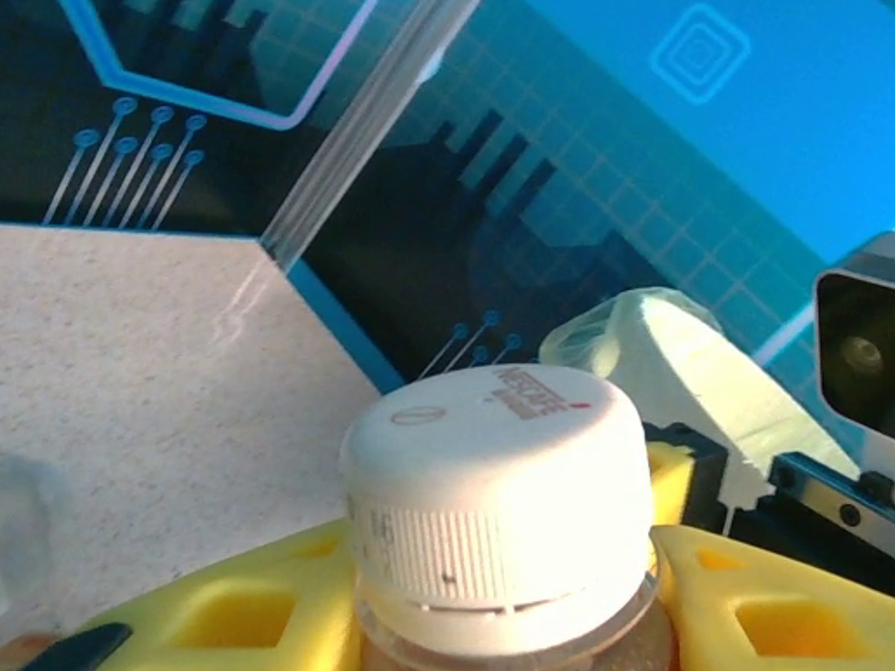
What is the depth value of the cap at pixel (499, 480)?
0.056 m.
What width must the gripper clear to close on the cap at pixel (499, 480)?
0.028 m.
